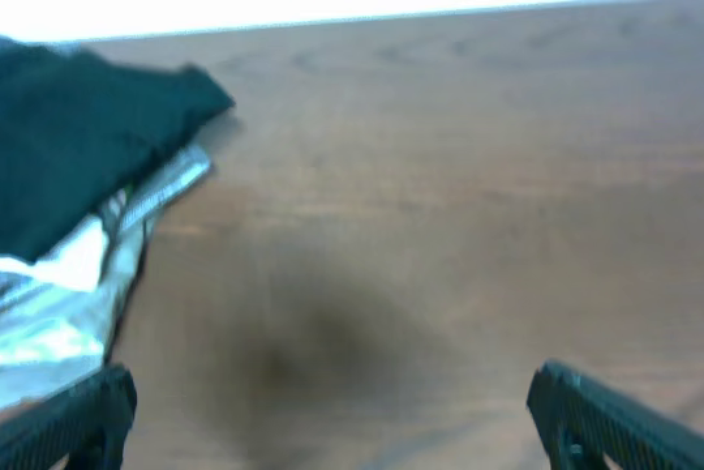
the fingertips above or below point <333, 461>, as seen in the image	above
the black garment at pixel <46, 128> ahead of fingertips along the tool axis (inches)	8.7
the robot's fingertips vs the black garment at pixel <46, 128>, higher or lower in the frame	lower
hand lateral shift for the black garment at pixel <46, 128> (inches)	7.8 left
